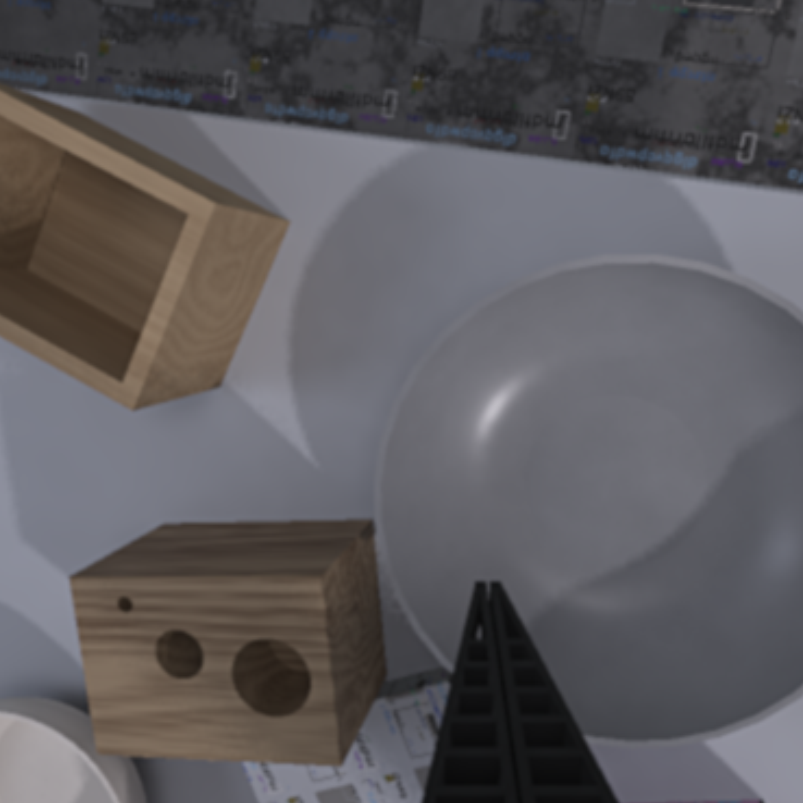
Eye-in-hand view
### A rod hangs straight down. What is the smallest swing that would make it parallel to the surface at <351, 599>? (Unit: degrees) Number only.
0

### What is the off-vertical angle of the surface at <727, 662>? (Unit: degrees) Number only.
41

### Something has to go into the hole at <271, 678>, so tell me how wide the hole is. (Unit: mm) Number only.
33

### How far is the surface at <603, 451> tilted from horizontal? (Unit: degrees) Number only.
0

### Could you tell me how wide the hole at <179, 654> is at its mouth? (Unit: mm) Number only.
21

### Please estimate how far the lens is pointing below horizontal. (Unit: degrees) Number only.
74

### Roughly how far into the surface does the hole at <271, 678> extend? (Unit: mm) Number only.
35

